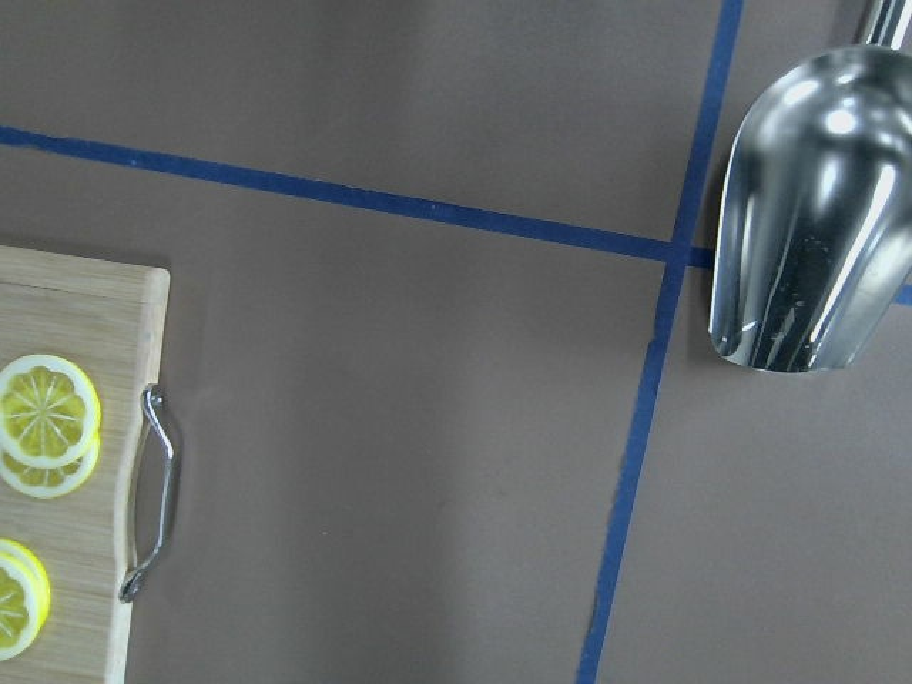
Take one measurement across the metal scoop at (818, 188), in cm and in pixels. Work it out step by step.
True span ≈ 14.5 cm
Edge pixels: (803, 371), (830, 50)
Span in pixels = √((830 − 803)² + (371 − 50)²) = 322 px
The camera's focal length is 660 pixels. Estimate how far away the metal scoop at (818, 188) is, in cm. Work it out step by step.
Distance from the camera = focal length × true span ÷ span in pixels = 660 × 14.5 ÷ 322 = 29.7 cm
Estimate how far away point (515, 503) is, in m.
0.346
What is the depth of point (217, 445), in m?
0.355
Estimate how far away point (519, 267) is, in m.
0.338
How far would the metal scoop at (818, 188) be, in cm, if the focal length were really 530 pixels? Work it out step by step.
Distance from the camera = focal length × true span ÷ span in pixels = 530 × 14.5 ÷ 322 = 23.9 cm
